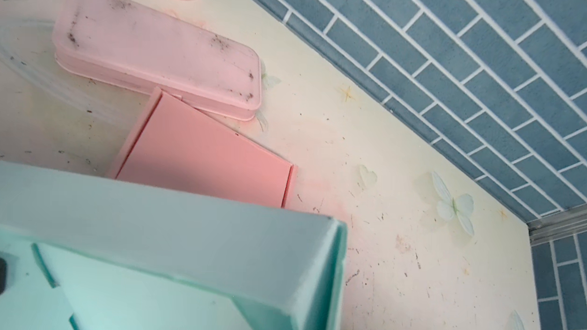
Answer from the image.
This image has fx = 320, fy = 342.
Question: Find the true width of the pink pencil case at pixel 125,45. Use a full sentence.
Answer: From the image, the width of the pink pencil case at pixel 125,45 is estimated at 9.1 centimeters.

